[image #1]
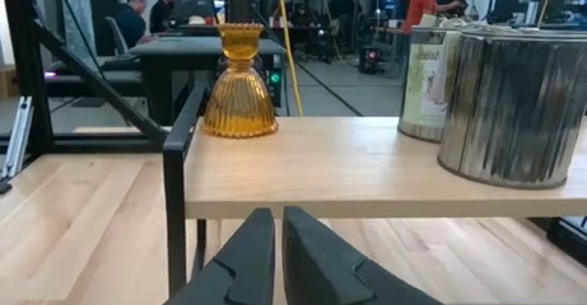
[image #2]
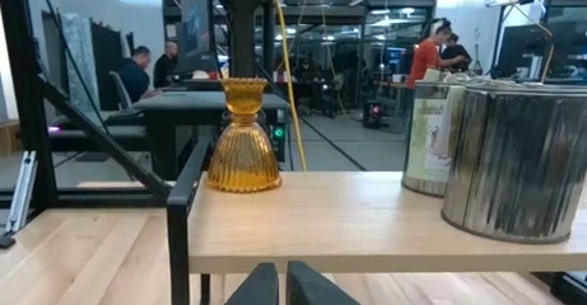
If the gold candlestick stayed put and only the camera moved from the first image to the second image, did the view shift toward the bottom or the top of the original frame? The top
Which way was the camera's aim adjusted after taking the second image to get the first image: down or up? Down
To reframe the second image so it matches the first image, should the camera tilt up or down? Down
